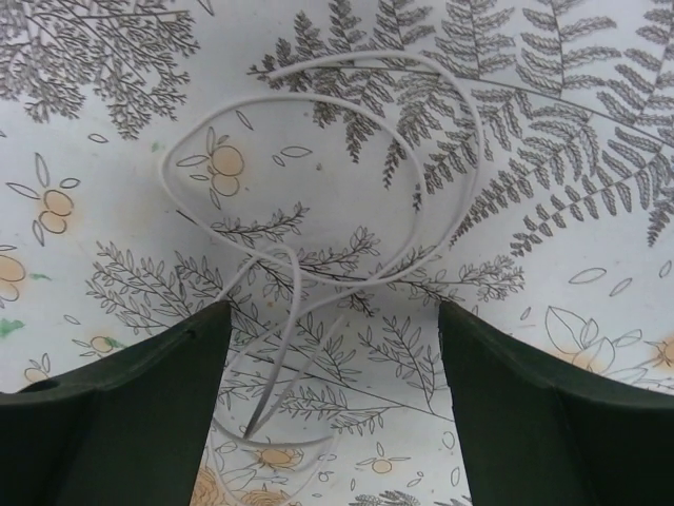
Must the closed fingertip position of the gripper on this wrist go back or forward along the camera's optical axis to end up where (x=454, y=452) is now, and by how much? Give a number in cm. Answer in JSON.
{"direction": "forward", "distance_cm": 3.6}

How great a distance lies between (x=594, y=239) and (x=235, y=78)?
12.7cm

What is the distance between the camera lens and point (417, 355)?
0.530 feet

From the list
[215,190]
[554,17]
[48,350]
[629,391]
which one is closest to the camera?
[629,391]

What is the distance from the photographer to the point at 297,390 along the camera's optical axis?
171 millimetres

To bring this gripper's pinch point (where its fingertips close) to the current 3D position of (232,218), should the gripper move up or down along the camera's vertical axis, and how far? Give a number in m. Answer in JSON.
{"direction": "up", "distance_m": 0.032}

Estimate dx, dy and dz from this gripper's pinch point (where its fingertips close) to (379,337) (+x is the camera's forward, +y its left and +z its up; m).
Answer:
(0.009, -0.018, -0.011)

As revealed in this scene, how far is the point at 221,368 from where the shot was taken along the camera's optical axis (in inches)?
5.35

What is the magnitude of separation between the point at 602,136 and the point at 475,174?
0.128ft

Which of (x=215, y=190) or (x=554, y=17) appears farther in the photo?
(x=215, y=190)

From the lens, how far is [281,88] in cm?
12.1

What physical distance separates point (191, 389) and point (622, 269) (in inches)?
5.74

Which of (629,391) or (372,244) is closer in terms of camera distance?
(629,391)

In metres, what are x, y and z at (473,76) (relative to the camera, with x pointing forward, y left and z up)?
(0.118, -0.039, 0.052)

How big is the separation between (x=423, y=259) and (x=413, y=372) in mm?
50

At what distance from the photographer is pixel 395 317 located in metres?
0.154

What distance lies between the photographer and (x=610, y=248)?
14.0 cm

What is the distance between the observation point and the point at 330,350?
0.531 feet

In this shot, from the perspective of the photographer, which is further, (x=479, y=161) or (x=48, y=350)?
(x=48, y=350)

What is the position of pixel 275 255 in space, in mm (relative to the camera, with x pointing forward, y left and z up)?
(145, 22, 1)

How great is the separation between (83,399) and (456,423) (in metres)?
0.101

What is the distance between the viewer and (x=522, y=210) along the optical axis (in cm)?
13.5

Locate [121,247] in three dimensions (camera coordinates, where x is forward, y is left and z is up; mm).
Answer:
(145, 76, 4)

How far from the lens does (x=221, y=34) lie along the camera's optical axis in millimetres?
115

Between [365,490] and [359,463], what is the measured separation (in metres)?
0.020

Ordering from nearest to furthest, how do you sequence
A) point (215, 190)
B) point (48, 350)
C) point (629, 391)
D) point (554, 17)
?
point (629, 391) < point (554, 17) < point (215, 190) < point (48, 350)

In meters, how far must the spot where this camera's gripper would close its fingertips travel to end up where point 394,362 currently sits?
0.035
